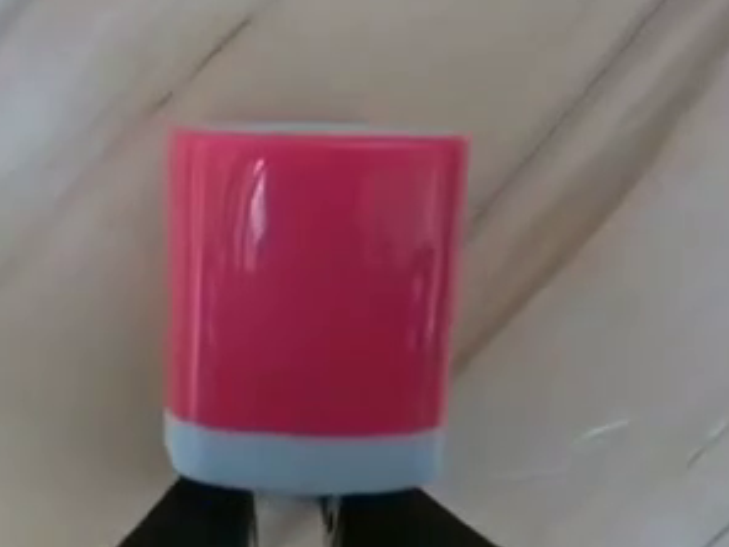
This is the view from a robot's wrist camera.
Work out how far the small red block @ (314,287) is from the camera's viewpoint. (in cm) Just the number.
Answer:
8.0
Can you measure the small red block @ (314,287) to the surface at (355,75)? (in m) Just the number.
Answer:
0.029
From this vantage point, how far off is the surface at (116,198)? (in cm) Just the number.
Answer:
9.2
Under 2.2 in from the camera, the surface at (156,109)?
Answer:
No.
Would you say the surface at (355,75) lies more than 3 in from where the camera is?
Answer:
Yes.
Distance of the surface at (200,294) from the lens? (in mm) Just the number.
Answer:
81
